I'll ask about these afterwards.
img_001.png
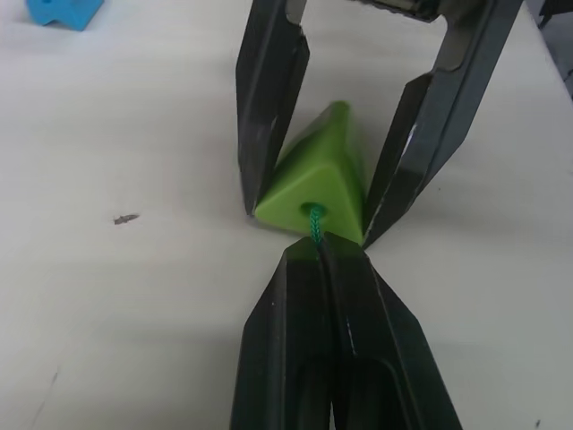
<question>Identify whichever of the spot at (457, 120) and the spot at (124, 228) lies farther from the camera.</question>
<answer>The spot at (124, 228)</answer>
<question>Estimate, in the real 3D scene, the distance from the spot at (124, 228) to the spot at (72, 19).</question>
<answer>~113 millimeters</answer>
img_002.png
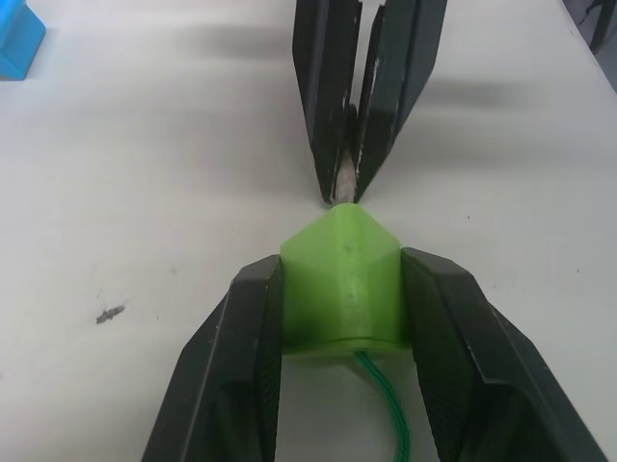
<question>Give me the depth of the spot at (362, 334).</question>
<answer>~74 millimeters</answer>
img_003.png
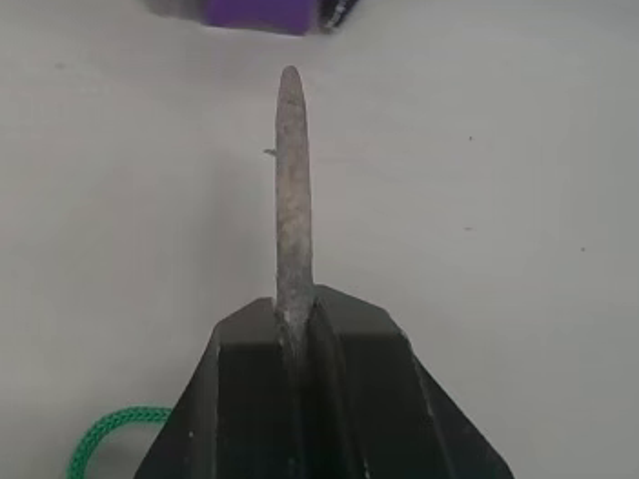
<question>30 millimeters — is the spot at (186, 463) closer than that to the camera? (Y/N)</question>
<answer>N</answer>
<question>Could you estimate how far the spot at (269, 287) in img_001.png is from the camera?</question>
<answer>~78 millimeters</answer>
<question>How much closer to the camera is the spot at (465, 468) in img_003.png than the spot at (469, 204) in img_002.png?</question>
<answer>47 millimeters</answer>
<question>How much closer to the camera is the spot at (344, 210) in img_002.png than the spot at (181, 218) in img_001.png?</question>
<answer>21 millimeters</answer>
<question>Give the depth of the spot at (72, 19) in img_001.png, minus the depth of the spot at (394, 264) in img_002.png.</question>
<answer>64 millimeters</answer>
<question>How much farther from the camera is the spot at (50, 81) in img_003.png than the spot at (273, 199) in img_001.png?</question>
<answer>38 millimeters</answer>
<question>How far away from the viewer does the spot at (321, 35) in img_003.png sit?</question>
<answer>~158 millimeters</answer>
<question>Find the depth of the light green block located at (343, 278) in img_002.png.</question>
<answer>~79 millimeters</answer>
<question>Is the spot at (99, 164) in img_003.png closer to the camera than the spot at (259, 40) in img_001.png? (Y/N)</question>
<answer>N</answer>
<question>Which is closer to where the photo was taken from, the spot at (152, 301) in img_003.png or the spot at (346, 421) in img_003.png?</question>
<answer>The spot at (346, 421) in img_003.png</answer>
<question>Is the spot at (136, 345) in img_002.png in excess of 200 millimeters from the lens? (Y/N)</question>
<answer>N</answer>
